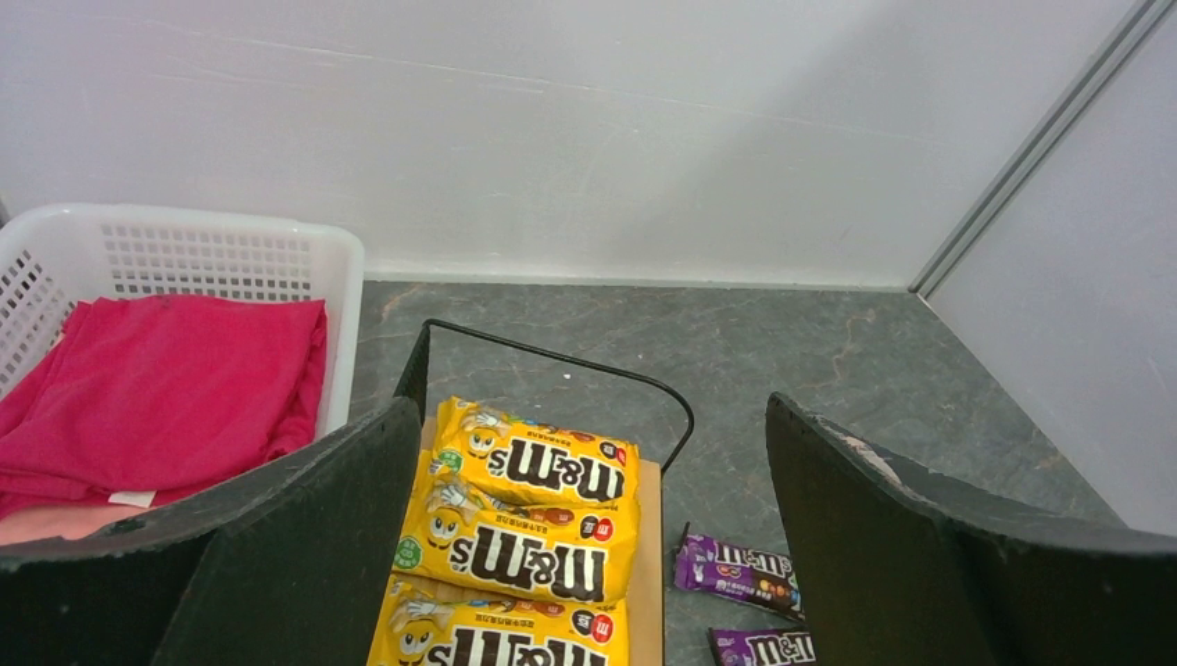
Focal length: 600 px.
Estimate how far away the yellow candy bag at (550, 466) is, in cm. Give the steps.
Actual size ≈ 11.8 cm
Endpoints: (435, 437), (635, 489)
Size in pixels = √((635 - 435)² + (489 - 437)²) = 207 px
Distance = focal length × actual size / size in pixels = 600 × 11.8 / 207 = 34.2 cm
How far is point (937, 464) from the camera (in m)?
0.694
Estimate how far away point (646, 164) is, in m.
0.698
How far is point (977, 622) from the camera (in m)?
0.067
